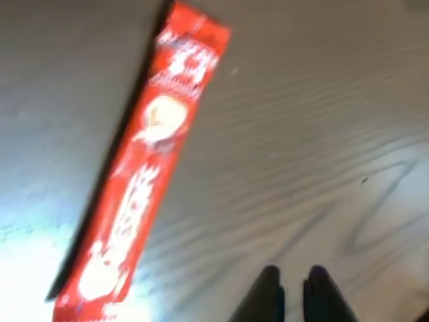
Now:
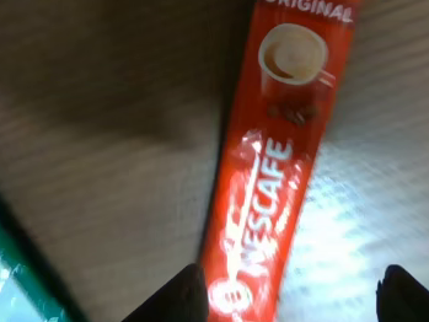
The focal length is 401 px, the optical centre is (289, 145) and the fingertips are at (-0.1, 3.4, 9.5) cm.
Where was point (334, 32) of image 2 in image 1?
[191, 103]
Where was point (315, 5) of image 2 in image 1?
[182, 88]
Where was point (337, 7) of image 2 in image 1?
[194, 91]
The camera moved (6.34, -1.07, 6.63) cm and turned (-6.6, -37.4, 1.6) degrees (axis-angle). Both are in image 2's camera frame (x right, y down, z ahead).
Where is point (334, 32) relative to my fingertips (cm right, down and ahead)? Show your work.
Match in image 1: (191, 103)
Lens distortion: small
Without the rotation = (191, 103) rotated by (6.6, 37.4, -1.6) degrees = (464, 49)
Disparity in x = 464 − 334 = 130 px
Pixels from centre = 464 − 289 = 175 px
Depth = (focal length × move right − pixels from centre × move ahead) ÷ disparity = (401 × 6.34 − 175 × 6.63) ÷ 130 = (2542.34 − 1160.25) ÷ 130 = 1382.09 ÷ 130 = 10.6 cm
Right of the camera = (x − centre x) × depth ÷ focal length = (334 − 289) × 10.6 ÷ 401 = 1.2 cm
Down from the camera = (y − centre y) × depth ÷ focal length = (32 − 145) × 10.6 ÷ 401 = -3.0 cm
Offset = (right, down, depth) − fingertips = (1.2, -3.0, 10.6) − (-0.1, 3.4, 9.5) = (1.3, -6.4, 1.1) cm
If I closed now, would that point be between the fingertips? no
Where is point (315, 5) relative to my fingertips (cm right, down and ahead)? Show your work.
Match in image 1: (182, 88)
Lens distortion: small
Without the rotation = (182, 88) rotated by (6.6, 37.4, -1.6) degrees = (453, 34)
Disparity in x = 453 − 315 = 138 px
Pixels from centre = 453 − 289 = 164 px
Depth = (focal length × move right − pixels from centre × move ahead) ÷ disparity = (401 × 6.34 − 164 × 6.63) ÷ 138 = (2542.34 − 1087.32) ÷ 138 = 1455.02 ÷ 138 = 10.5 cm
Right of the camera = (x − centre x) × depth ÷ focal length = (315 − 289) × 10.5 ÷ 401 = 0.7 cm
Down from the camera = (y − centre y) × depth ÷ focal length = (5 − 145) × 10.5 ÷ 401 = -3.7 cm
Offset = (right, down, depth) − fingertips = (0.7, -3.7, 10.5) − (-0.1, 3.4, 9.5) = (0.8, -7.1, 1.0) cm
If I closed now, would that point be between the fingertips? no
